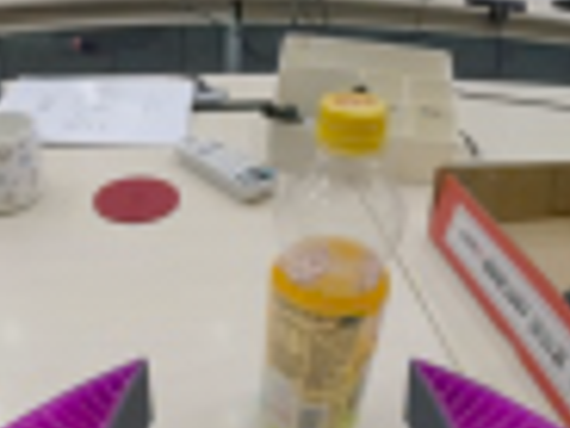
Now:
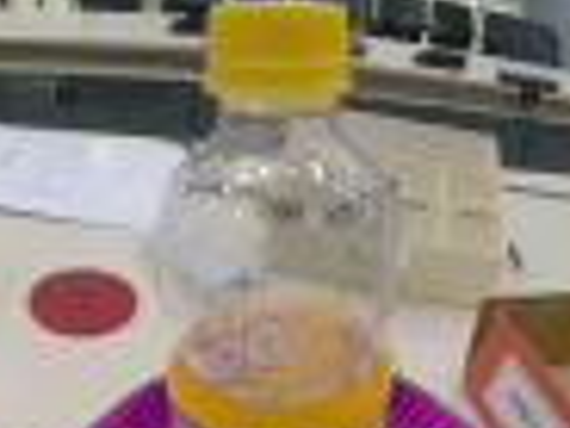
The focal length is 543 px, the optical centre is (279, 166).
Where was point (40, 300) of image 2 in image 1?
[102, 203]
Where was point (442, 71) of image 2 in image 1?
out of view
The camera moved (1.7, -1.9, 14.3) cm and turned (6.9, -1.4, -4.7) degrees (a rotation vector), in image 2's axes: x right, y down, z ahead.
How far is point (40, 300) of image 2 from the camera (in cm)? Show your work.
Same point in image 1: (102, 203)
Lens distortion: too large to triangulate
Depth: about 39.1 cm
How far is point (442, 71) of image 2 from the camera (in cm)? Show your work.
Same point in image 1: out of view, so can't triangulate
Depth: about 188.3 cm
